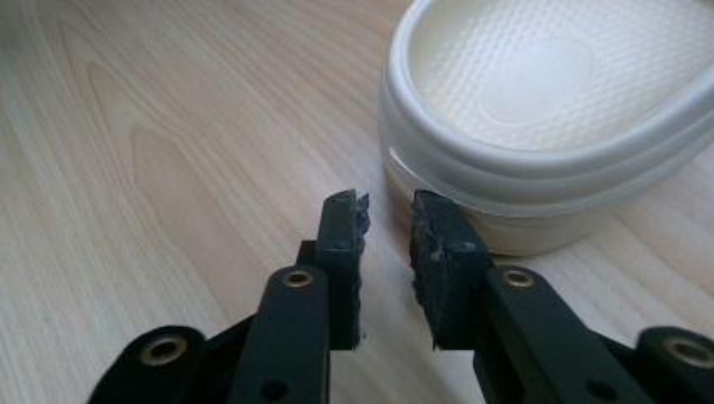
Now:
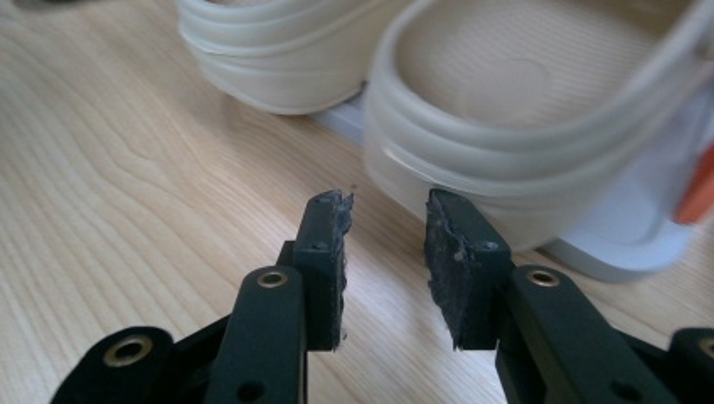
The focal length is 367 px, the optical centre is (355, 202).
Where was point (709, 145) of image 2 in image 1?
out of view
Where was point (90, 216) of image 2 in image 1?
[293, 23]
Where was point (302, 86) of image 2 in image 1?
out of view
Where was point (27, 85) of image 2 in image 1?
out of view
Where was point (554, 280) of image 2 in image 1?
on the gripper
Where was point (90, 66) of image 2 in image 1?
out of view
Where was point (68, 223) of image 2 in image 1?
[274, 28]
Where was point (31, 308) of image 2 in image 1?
[259, 85]
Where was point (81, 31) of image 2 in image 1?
out of view
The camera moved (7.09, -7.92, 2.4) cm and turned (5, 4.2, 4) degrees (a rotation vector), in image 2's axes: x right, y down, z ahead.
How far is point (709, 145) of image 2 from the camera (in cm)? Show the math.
Same point in image 1: out of view, so can't triangulate
Depth by eye: about 14.3 cm
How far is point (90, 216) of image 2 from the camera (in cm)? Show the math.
Same point in image 1: (293, 23)
Lens distortion: small
Without the rotation = (293, 23) rotated by (-5, -4.2, -4) degrees = (257, 64)
Disparity in x = 257 - 90 = 167 px
Pixels from centre = 257 - 355 = -98 px
Depth = (focal length * move right - pixels from centre * move ahead) / disparity = (367 * 7.09 - (-98) * 2.4) / 167 = (2602.03 - (-235.2)) / 167 = 2837.23 / 167 = 17.0 cm
